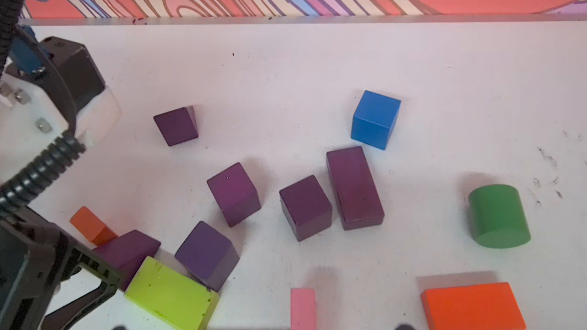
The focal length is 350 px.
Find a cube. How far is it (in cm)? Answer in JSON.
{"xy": [208, 256], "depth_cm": 24.2}
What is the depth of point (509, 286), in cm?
23.0
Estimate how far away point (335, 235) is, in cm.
26.7
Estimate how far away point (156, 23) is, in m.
0.482
